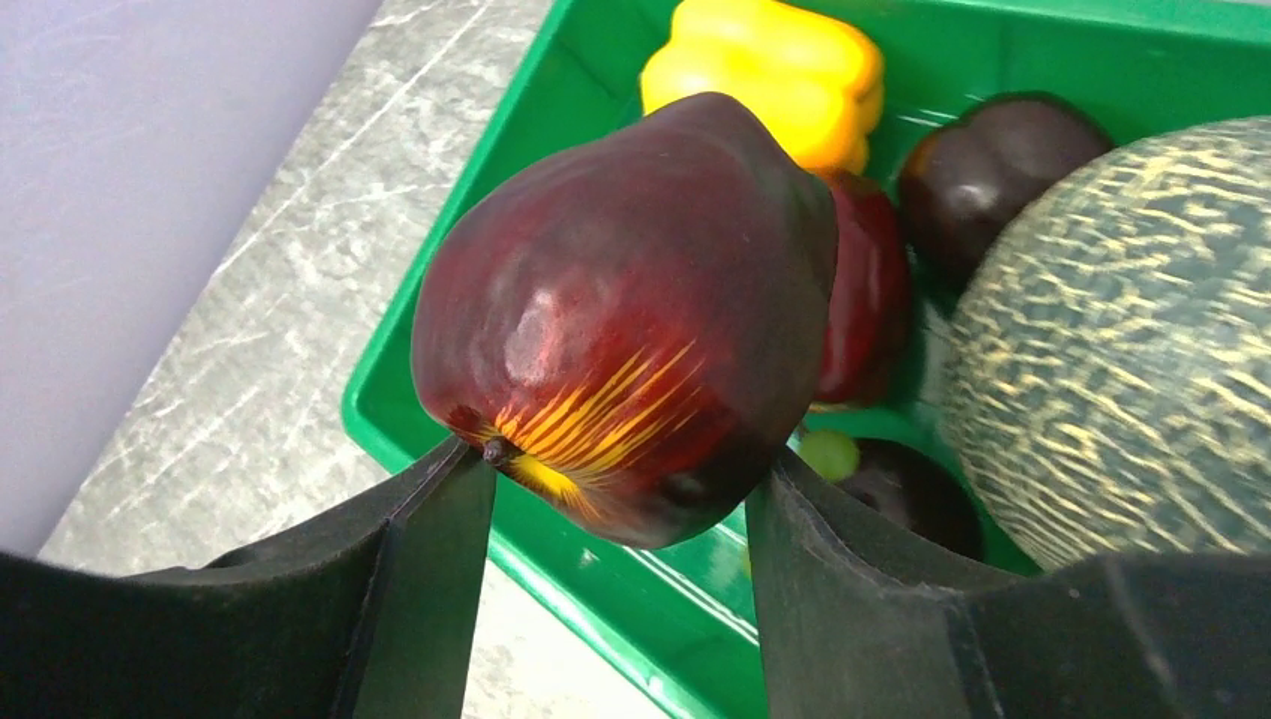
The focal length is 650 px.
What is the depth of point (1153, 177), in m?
0.122
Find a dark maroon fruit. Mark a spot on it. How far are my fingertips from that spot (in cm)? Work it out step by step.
Where the fingertips would meet: at (622, 438), depth ≈ 14.9 cm
Dark maroon fruit: at (630, 300), depth ≈ 9.8 cm
Forward = object depth − fingertip depth = 9.8 − 14.9 = -5.1 cm
Right of the fingertips ≈ 0.3 cm
Down from the fingertips ≈ -2.7 cm
Straight-line distance = √(forward² + right² + down²) = √((-5.1)² + 0.3² + (-2.7)²) = 5.8 cm
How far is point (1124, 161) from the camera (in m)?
0.132
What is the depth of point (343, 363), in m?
0.407
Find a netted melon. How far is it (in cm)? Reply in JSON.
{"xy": [1124, 345], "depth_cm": 11.5}
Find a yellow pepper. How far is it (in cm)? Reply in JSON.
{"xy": [765, 75], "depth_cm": 22.3}
